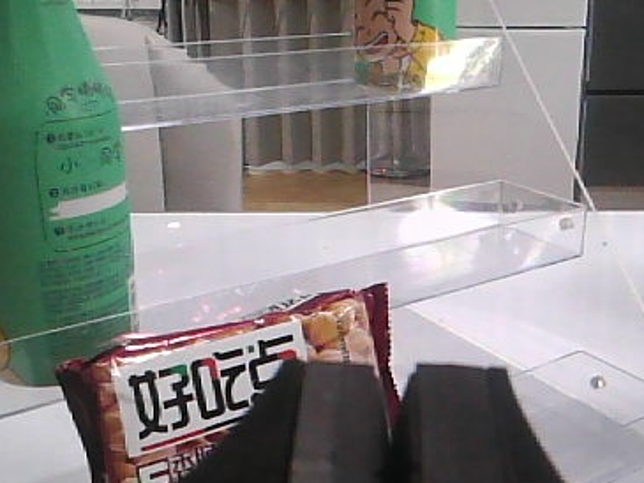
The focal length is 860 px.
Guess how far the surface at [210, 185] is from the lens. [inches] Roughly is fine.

~66 inches

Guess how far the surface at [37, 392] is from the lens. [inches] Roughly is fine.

~14 inches

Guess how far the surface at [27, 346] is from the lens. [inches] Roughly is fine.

~14 inches

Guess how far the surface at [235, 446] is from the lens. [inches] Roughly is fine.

~4 inches

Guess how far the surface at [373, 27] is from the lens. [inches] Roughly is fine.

~20 inches

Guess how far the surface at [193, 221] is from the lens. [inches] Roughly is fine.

~36 inches

